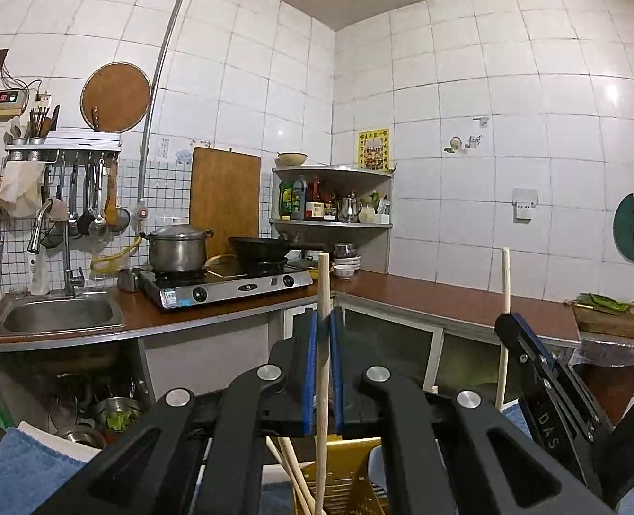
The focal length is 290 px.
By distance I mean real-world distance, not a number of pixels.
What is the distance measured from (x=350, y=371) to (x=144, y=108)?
1.512 m

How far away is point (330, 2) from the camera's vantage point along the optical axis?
5.089ft

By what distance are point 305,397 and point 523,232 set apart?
63.36 inches

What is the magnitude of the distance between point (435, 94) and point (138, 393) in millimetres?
2238

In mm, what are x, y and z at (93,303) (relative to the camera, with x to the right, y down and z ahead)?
(-858, 188, 876)

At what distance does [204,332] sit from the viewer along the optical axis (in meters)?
0.993

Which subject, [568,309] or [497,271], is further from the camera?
[497,271]

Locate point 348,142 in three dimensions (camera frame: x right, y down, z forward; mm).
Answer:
(230, -835, 2001)

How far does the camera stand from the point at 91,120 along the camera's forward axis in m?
0.923

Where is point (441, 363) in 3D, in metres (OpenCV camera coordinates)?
(0.509, 0.444, 1.076)

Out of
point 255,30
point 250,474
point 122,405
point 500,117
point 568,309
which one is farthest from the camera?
point 255,30

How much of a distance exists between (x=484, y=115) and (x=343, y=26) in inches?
57.62

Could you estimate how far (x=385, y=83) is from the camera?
1.739 metres

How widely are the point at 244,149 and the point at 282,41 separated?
895 mm

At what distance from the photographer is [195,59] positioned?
1.241 m

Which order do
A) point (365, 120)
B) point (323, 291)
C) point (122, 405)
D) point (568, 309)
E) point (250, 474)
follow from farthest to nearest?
point (365, 120) > point (568, 309) > point (122, 405) > point (323, 291) > point (250, 474)

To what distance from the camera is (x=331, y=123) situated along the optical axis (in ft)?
6.872

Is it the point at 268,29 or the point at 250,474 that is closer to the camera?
the point at 250,474

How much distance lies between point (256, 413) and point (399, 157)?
1.881 metres

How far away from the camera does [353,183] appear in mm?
1830

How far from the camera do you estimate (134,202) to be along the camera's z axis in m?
1.170

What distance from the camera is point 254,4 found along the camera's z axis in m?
1.388

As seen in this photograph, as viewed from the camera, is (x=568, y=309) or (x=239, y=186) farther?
(x=239, y=186)
